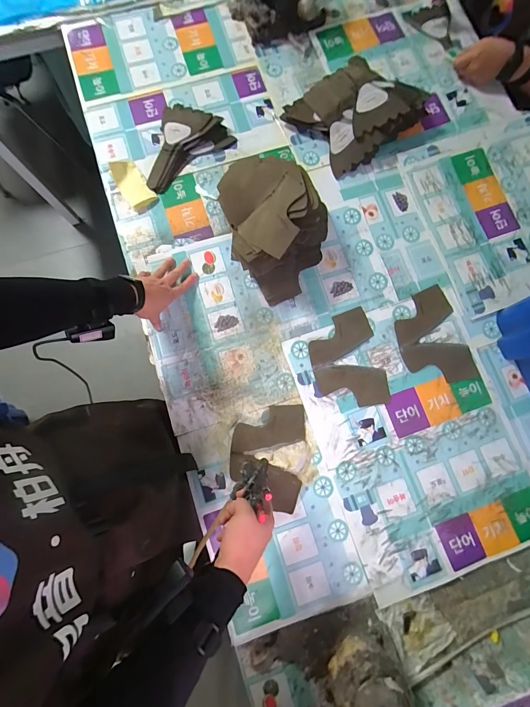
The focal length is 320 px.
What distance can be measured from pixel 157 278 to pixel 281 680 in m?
0.76

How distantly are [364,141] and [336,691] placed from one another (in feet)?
3.41

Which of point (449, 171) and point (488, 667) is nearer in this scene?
point (488, 667)

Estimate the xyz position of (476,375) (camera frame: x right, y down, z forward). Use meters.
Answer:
(0.433, 0.045, 0.666)

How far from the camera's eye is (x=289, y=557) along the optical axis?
608 millimetres

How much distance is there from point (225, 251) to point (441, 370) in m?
0.52

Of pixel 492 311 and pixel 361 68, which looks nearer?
pixel 492 311

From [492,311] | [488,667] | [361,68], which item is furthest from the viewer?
[361,68]

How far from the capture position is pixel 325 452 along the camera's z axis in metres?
0.64

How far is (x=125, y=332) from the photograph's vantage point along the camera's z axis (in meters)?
1.37

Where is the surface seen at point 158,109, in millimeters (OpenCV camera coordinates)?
(-255, -586, 779)

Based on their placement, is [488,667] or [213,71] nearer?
[488,667]

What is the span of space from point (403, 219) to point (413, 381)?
0.38 meters

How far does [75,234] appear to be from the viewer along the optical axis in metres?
1.57

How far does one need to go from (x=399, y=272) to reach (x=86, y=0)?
1143mm

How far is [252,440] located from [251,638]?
1.138ft

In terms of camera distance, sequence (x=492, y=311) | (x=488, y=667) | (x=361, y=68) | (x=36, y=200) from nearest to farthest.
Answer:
(x=488, y=667)
(x=492, y=311)
(x=361, y=68)
(x=36, y=200)

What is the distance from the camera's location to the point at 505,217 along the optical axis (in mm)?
752

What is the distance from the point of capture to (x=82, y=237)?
5.149ft

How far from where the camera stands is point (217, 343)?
0.67 meters

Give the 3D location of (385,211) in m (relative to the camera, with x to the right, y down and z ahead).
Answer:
(0.281, -0.330, 0.754)

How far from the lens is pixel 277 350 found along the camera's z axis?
0.67 metres

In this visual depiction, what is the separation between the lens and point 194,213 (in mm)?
721
